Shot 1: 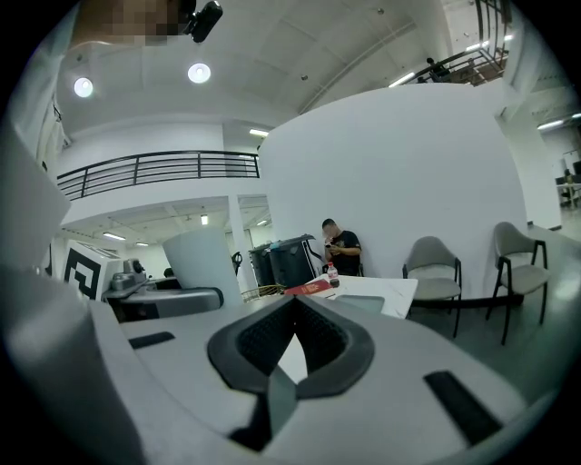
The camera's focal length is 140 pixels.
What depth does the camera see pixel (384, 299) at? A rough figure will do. 0.5 m.
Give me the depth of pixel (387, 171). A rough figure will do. 1.2 m.
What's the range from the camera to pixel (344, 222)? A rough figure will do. 1.8 m.
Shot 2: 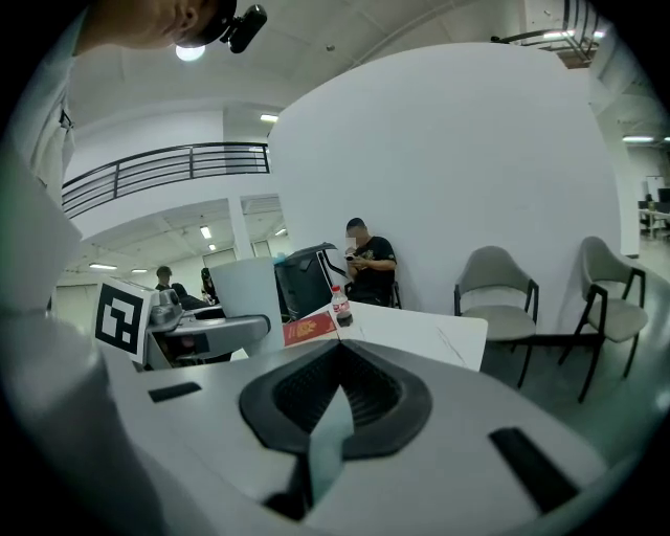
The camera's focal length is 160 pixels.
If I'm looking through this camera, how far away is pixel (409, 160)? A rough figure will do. 1.0 m.
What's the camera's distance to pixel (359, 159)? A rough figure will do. 1.4 m.
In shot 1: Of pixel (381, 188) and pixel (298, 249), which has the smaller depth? Pixel (381, 188).
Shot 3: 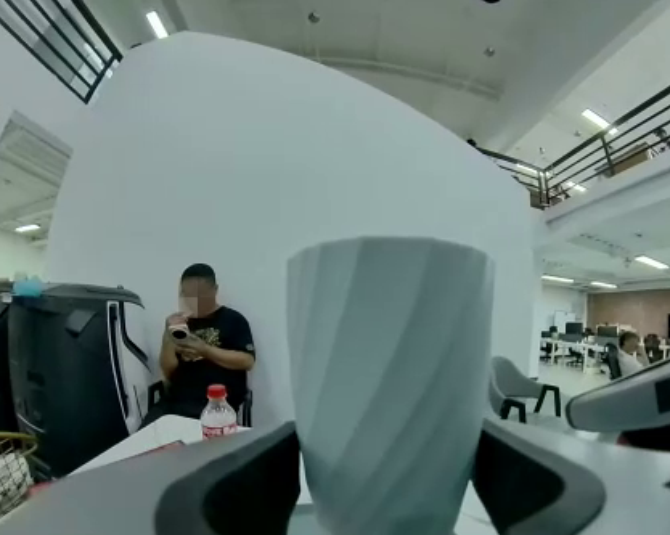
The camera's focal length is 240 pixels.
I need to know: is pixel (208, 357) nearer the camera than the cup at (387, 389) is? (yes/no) No.
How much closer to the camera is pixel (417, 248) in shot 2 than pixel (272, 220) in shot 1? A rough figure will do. 2.0 m.
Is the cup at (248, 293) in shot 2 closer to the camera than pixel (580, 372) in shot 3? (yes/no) Yes.
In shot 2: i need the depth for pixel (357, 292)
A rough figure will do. 1.3 m.
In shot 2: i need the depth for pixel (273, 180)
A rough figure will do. 2.8 m.
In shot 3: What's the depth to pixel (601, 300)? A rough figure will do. 4.7 m.
